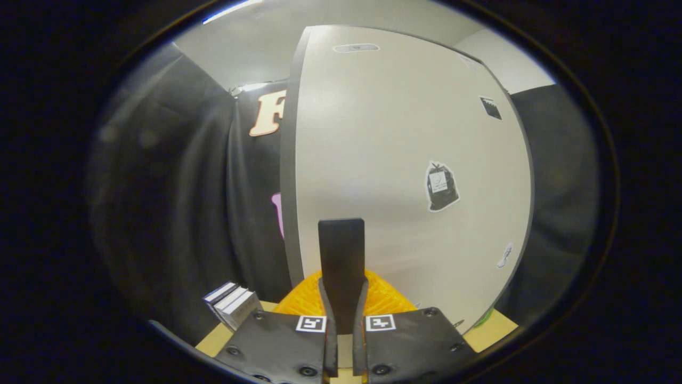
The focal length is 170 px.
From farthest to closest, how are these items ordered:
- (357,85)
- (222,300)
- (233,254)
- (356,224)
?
(233,254) → (222,300) → (357,85) → (356,224)

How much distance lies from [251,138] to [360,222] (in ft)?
2.571

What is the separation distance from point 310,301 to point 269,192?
0.646 meters

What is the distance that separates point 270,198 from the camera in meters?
0.659

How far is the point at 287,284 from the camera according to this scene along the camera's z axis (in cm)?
64.5

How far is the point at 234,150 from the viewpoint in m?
0.669

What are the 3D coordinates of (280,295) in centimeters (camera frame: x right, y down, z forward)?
(-29.7, 50.5, 64.1)

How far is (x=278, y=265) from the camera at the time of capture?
0.646 m

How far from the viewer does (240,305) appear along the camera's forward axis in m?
0.318

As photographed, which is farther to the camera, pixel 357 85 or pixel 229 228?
pixel 229 228

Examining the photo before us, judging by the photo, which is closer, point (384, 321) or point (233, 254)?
point (384, 321)

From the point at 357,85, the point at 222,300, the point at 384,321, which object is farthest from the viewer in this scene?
the point at 222,300

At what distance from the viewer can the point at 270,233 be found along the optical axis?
651mm

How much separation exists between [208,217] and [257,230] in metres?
0.230

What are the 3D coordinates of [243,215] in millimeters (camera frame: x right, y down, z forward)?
(-437, 82, 652)

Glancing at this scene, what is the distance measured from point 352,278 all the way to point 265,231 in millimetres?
639

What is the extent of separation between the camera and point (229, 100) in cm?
64.4

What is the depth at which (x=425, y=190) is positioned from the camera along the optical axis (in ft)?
0.512

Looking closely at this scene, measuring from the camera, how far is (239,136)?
2.209ft

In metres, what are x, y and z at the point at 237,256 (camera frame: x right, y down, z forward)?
(-0.491, 0.297, 0.642)

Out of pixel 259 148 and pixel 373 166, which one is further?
pixel 259 148

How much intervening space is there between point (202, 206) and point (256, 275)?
415 millimetres

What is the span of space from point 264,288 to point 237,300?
0.347 meters
